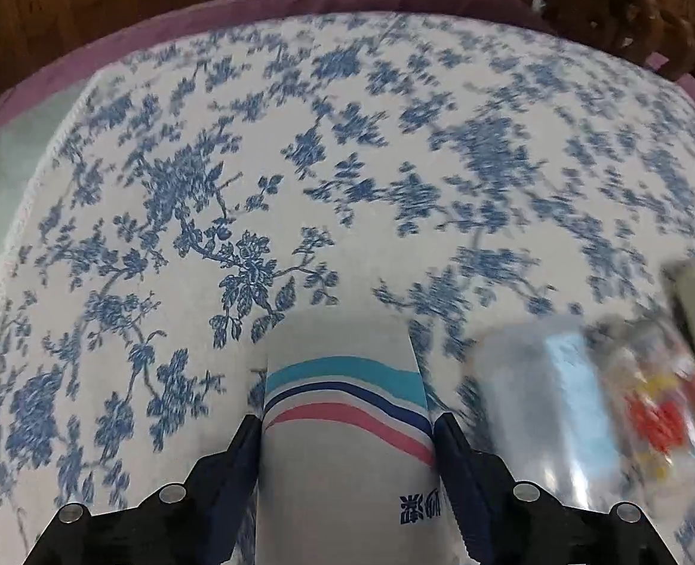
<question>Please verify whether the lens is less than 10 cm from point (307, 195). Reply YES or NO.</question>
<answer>NO.</answer>
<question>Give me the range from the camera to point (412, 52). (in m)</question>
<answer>Roughly 0.328 m.</answer>
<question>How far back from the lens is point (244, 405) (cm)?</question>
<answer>Roughly 17.2 cm.</answer>
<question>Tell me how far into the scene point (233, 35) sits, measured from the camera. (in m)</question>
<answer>Roughly 0.363 m.</answer>
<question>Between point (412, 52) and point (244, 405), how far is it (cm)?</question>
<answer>Roughly 36.2 cm.</answer>
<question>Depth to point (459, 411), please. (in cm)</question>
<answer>Roughly 16.9 cm.</answer>
